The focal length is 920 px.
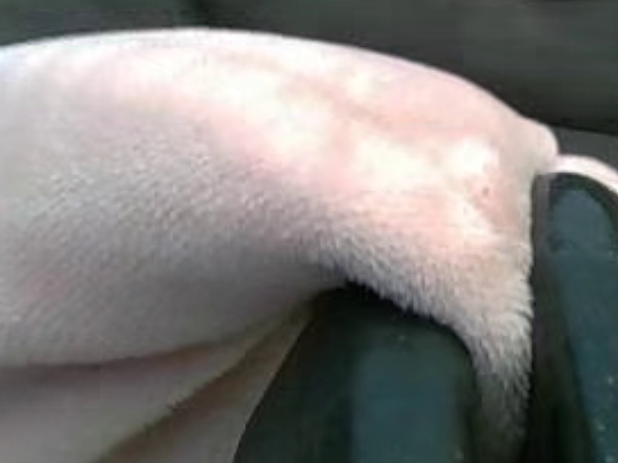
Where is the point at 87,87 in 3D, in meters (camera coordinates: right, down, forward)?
(-0.020, -0.013, 0.084)

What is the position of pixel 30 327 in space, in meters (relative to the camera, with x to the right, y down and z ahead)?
(-0.024, 0.008, 0.083)

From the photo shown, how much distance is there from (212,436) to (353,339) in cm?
2.8

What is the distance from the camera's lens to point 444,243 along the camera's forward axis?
0.068 meters

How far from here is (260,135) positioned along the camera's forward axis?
0.072 m

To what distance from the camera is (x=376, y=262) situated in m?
0.067

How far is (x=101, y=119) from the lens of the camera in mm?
80

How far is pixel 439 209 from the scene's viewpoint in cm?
6.9

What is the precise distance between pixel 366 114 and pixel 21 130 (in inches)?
1.29

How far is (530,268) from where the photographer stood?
7.2cm

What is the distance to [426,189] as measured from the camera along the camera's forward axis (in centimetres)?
7.0

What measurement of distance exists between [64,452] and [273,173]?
0.039 metres

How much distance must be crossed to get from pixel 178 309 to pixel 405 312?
0.79 inches

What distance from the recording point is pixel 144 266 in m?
0.076

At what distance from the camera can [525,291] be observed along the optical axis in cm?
6.9

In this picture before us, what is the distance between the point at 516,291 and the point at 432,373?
0.011 m

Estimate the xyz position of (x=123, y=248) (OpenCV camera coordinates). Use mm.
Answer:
(-15, 1, 76)

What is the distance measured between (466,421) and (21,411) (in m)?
0.048
